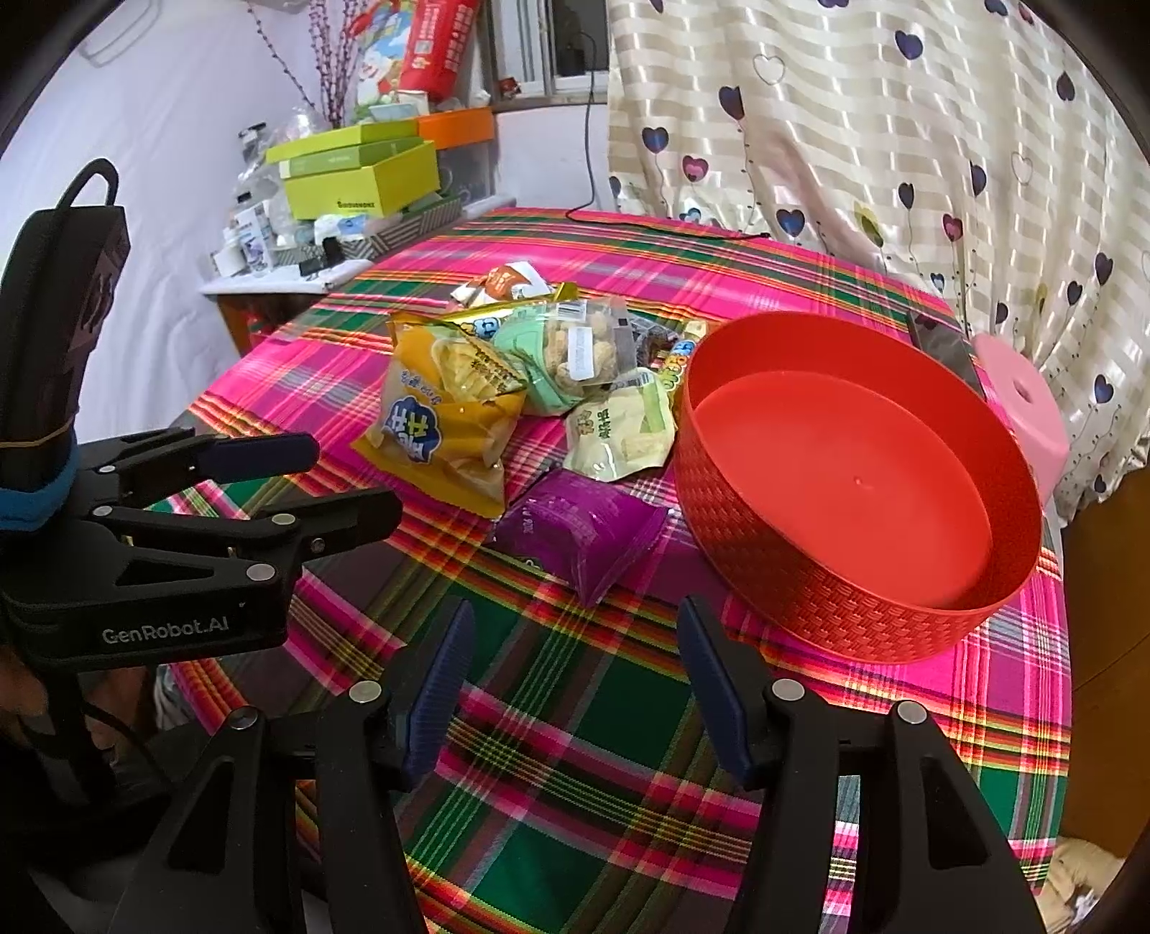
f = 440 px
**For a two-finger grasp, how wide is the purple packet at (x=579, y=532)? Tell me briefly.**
Best guess: 2.1 in.

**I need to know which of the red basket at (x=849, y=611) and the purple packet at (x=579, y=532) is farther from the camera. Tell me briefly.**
The purple packet, I'd say.

